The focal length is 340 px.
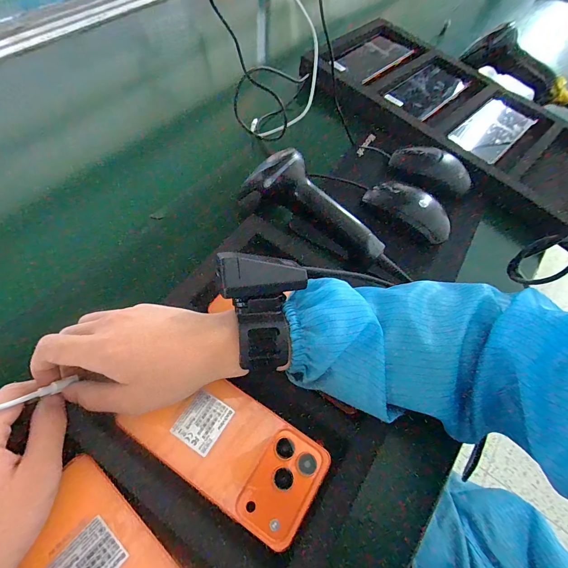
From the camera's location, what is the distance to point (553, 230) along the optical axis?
1.346ft

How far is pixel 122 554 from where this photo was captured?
226 millimetres

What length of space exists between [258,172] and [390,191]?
0.169m

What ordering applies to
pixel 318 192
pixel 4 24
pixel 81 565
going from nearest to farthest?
pixel 81 565 < pixel 318 192 < pixel 4 24

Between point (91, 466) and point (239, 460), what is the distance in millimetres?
108

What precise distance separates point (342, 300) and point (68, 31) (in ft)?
2.222

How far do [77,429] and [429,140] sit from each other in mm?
503

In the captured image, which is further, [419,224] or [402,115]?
[402,115]

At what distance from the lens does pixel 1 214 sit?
1.925ft

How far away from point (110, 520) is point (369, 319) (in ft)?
0.755

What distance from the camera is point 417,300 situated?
0.264 m

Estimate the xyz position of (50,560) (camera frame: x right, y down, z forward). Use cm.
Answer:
(-15.3, 18.1, 22.0)

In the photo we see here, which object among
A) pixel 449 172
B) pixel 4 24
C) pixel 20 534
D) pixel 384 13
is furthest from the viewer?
pixel 384 13

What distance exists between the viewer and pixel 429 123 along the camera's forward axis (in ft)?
1.583

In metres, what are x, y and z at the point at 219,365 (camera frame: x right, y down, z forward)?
(-0.046, 0.058, 0.239)

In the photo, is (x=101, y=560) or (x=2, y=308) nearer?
(x=101, y=560)

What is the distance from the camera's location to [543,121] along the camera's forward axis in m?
0.502

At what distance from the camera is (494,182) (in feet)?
1.439

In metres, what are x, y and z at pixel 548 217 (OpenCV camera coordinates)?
(0.322, -0.080, 0.407)

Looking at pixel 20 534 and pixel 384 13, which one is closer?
pixel 20 534

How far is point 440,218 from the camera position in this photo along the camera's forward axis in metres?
0.396

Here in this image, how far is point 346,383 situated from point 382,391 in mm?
26

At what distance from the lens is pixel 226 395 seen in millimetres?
281
